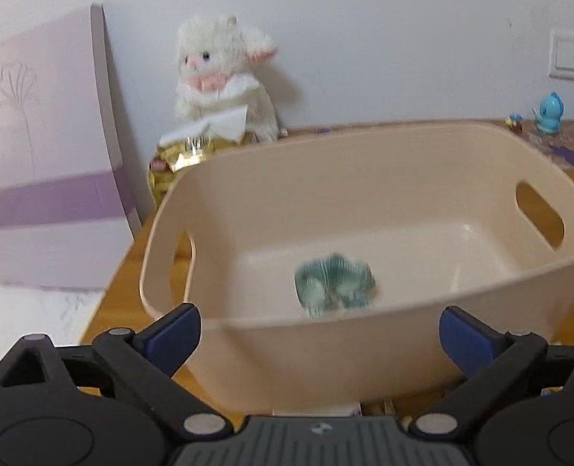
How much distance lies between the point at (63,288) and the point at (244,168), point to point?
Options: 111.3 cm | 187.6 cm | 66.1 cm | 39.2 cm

66.1 cm

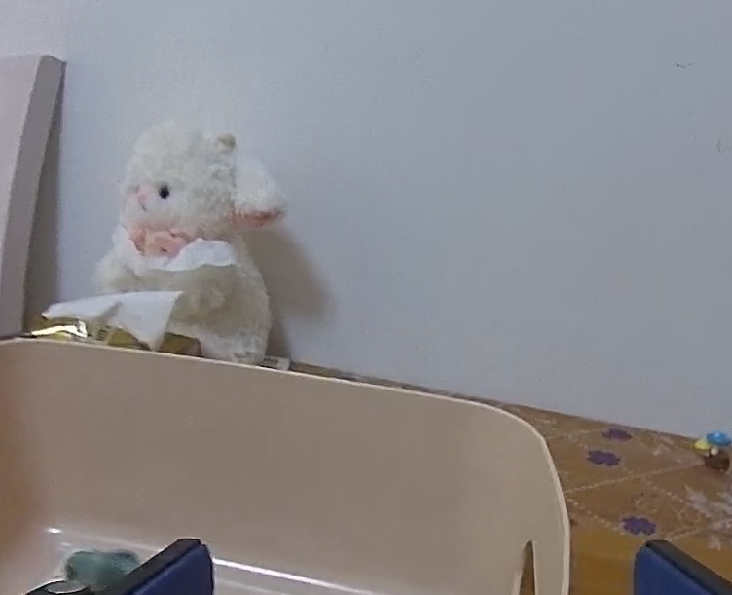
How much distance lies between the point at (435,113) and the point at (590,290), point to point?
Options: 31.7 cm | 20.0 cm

20.0 cm

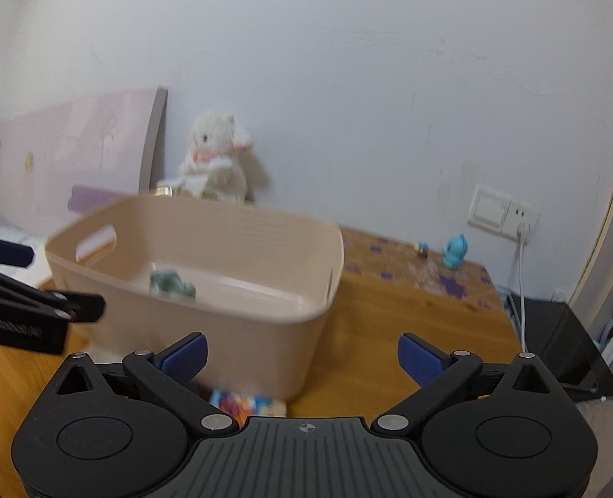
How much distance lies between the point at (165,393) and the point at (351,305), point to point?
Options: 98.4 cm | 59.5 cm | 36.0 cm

36.0 cm

